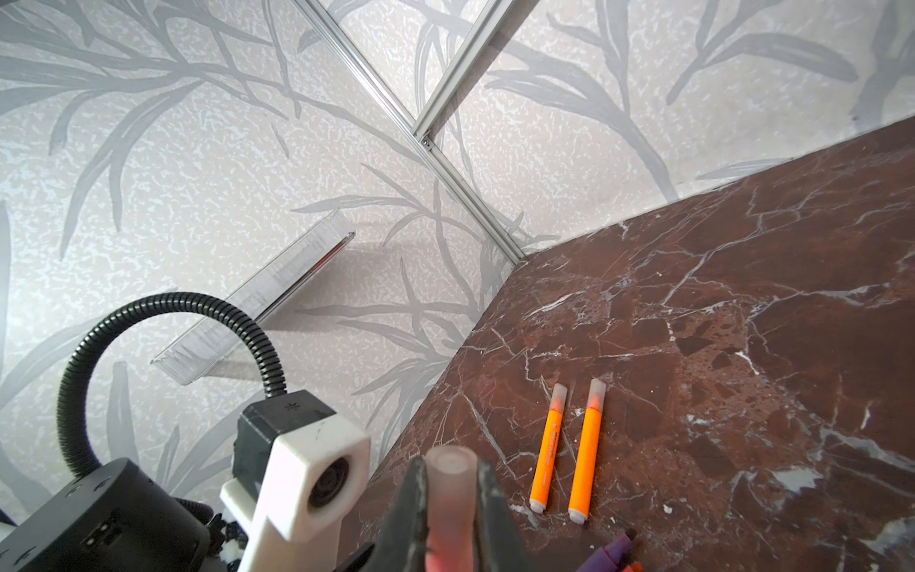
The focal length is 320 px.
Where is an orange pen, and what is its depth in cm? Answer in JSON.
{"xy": [579, 501], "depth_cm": 27.4}
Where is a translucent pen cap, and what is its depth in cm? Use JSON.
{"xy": [598, 388], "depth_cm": 34.4}
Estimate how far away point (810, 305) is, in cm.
26.1
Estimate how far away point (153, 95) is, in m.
0.587
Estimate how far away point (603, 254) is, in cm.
54.9
